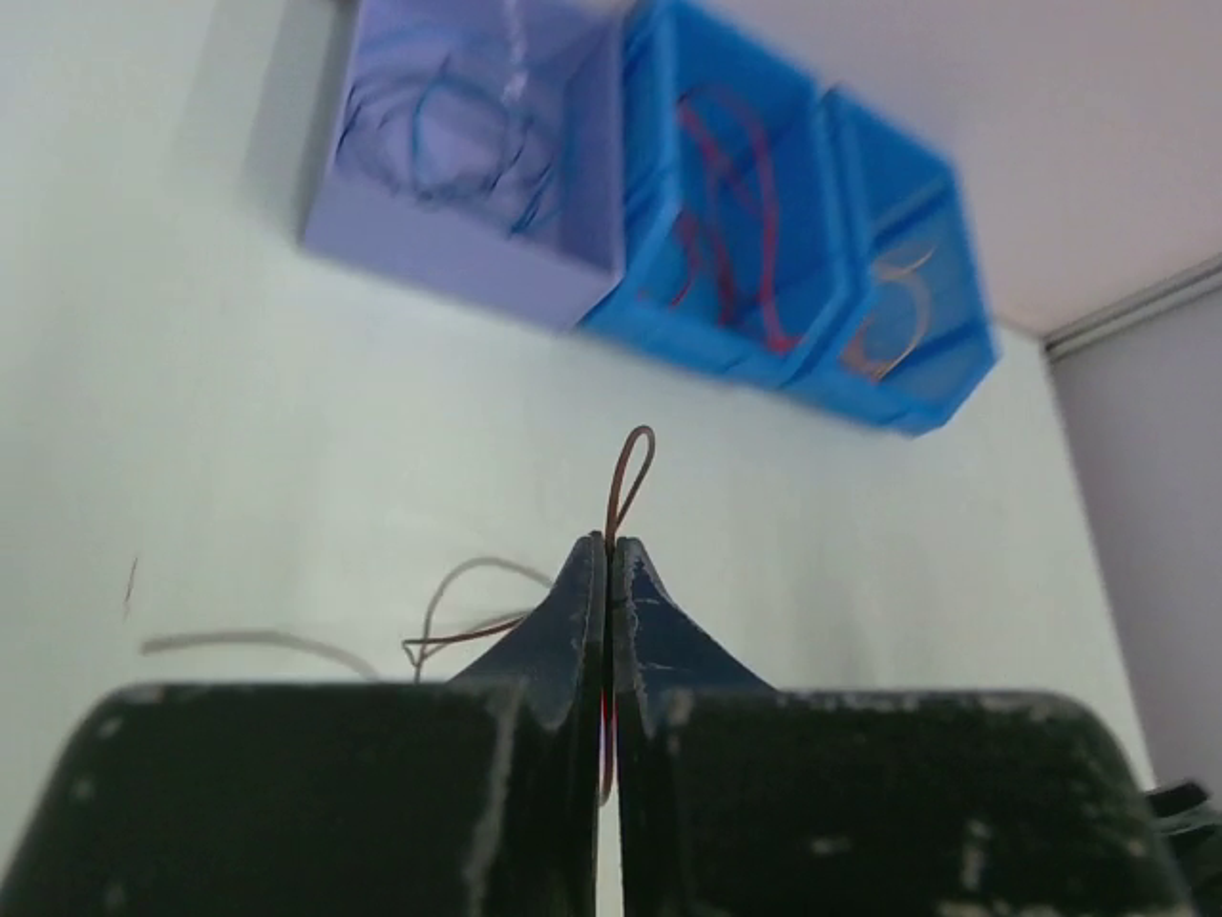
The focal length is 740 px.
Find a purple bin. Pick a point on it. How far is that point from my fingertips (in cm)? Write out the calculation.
Where the fingertips would meet: pixel (608, 540), depth ≈ 14.9 cm
Purple bin: pixel (472, 182), depth ≈ 48.8 cm
Forward = object depth − fingertip depth = 48.8 − 14.9 = 33.9 cm
Right of the fingertips ≈ -9.4 cm
Down from the fingertips ≈ -19.6 cm
Distance = √(forward² + right² + down²) = √(33.9² + (-9.4)² + (-19.6)²) = 40.3 cm
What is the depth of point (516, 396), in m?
0.452
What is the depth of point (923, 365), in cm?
61.8
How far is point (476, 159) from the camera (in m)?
0.495
